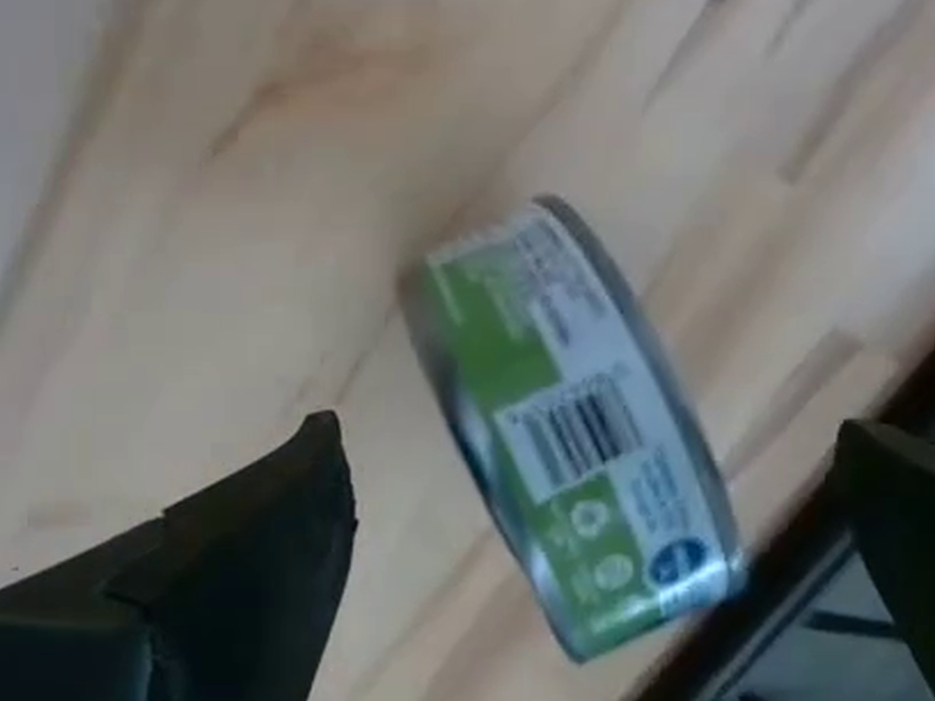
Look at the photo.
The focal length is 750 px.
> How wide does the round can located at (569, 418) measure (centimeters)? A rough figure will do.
3 centimeters
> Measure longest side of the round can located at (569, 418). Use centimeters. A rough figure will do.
7 centimeters
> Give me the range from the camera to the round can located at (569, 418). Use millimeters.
105 millimeters
